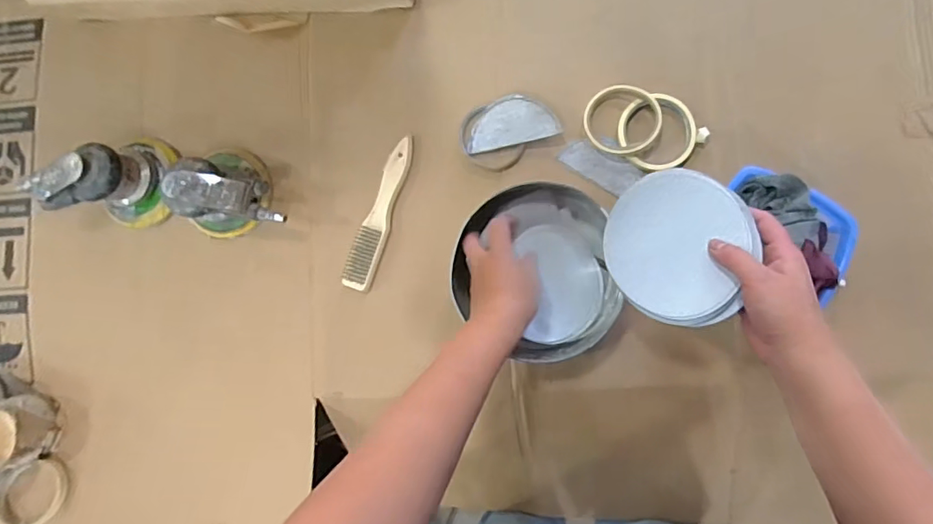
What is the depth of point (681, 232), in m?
0.444
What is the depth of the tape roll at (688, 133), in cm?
62.5
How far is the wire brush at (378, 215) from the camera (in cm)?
63.3
